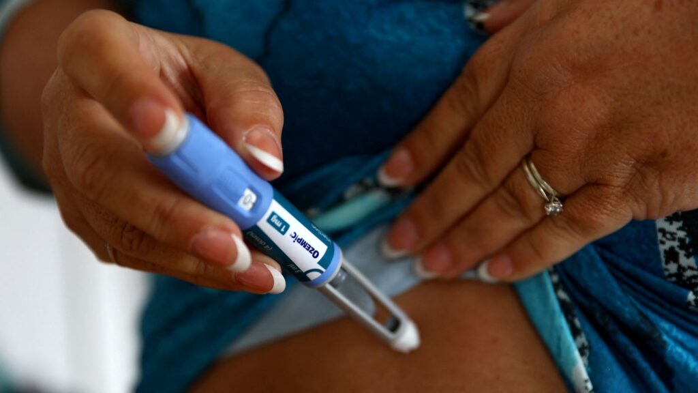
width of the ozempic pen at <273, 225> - 1.9 centimetres
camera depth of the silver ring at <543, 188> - 40.0 centimetres
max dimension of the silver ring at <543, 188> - 2.7 centimetres
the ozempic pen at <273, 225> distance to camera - 33.8 centimetres
